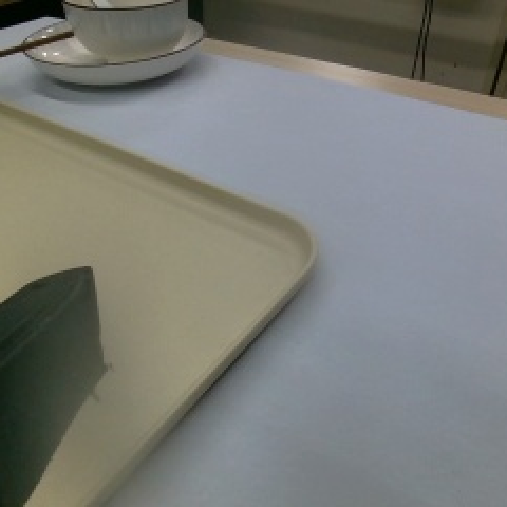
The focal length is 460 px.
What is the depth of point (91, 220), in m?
0.27
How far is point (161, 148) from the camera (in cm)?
34.3
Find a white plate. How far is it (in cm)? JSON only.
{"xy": [77, 72], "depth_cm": 40.1}
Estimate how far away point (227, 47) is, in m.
0.54
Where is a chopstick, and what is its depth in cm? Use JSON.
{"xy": [64, 36], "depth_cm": 44.7}
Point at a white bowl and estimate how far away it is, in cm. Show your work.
Pixel: (125, 28)
Edge pixels: (74, 29), (182, 29)
Apparent size = 182 − 74 = 108 px
Actual size ≈ 9.4 cm
Depth = focal length × actual size ÷ apparent size = 460 × 9.4 ÷ 108 = 40.0 cm
